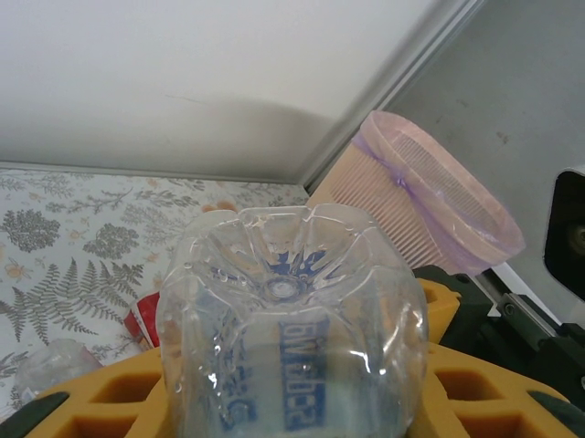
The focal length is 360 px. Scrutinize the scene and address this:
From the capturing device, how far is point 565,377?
0.120m

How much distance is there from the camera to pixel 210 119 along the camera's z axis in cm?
64.9

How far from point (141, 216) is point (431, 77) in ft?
2.120

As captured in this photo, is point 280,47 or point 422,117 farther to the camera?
point 422,117

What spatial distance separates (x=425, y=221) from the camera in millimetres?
392

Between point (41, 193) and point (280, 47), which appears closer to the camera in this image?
point (41, 193)

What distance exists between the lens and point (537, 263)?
65.3cm

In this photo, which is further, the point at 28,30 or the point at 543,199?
the point at 543,199

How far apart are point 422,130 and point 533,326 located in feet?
1.632

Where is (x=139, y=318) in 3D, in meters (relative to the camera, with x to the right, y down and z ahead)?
(-0.157, 0.105, 0.378)

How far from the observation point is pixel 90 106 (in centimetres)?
51.3

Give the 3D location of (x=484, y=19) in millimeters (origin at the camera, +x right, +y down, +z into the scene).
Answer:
(378, -385, 686)

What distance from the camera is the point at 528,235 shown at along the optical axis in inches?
26.04

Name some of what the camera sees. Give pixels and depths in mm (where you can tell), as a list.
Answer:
- clear plastic bottle (288, 301)
- bin (430, 210): 385 mm

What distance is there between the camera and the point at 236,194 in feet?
2.295

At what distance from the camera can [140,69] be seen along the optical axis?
0.507 metres

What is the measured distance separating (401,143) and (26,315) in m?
0.557

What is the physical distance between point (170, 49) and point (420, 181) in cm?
38.8
